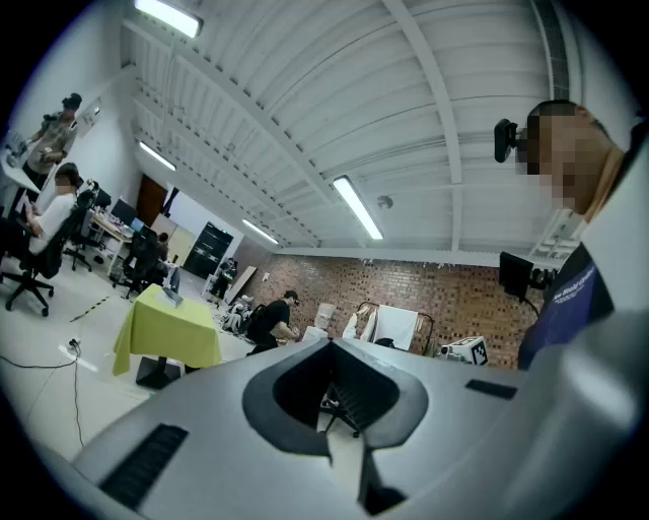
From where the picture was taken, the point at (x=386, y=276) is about 265 centimetres away.
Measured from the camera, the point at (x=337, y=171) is 195 centimetres away.
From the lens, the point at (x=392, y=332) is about 179 centimetres away.
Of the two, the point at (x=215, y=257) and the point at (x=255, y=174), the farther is the point at (x=215, y=257).
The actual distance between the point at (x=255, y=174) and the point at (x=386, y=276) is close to 309 centimetres.
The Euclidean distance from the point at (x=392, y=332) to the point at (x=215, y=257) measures 991 centimetres.
